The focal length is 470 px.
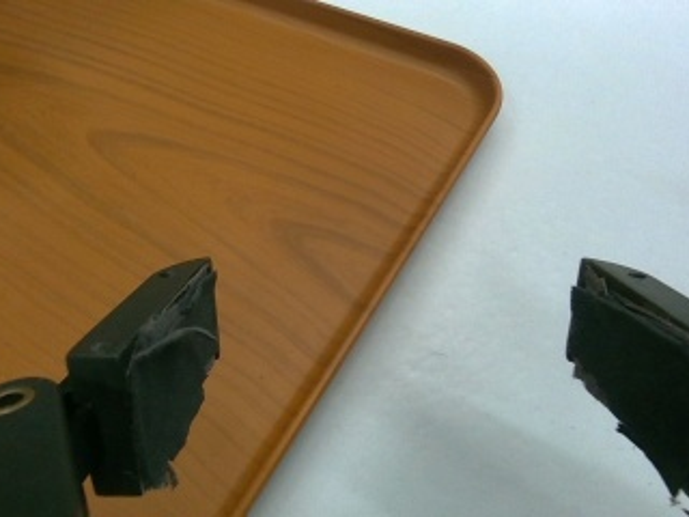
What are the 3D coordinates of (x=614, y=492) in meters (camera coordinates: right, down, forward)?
(0.076, 0.066, 0.129)

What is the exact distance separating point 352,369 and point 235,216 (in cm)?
7.4

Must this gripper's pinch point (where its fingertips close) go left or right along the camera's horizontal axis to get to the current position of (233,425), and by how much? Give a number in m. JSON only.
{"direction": "left", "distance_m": 0.044}

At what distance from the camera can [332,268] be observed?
0.546 ft

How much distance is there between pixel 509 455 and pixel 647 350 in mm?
76

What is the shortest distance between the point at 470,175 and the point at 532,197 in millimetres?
26

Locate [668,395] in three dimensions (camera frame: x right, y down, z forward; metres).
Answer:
(0.049, 0.021, 0.070)

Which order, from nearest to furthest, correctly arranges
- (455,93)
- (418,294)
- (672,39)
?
(418,294)
(455,93)
(672,39)

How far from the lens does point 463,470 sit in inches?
5.29

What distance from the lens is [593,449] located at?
0.14m

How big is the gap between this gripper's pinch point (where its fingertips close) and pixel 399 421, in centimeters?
5.3

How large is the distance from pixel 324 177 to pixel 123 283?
84 mm

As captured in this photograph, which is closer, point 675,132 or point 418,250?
point 418,250

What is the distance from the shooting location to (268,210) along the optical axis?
0.18 m

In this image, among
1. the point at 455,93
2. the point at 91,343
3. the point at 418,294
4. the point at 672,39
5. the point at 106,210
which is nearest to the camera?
the point at 91,343

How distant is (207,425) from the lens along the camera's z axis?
14.0 centimetres

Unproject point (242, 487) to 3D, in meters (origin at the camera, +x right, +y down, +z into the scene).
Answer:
(-0.028, 0.064, 0.131)

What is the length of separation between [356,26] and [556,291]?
0.16 m

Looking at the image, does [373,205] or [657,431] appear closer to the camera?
[657,431]

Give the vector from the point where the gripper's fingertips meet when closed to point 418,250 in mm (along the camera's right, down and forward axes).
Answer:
(17, -9, 61)

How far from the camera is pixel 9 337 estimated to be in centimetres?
15.8

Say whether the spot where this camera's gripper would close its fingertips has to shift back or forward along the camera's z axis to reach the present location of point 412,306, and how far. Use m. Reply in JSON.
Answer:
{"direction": "forward", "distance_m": 0.050}

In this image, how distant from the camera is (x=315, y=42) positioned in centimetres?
23.5

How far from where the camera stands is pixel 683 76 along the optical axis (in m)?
0.22

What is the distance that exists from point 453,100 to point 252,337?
0.445 ft

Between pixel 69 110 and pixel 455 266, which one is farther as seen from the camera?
pixel 69 110

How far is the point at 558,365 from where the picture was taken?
0.15 meters
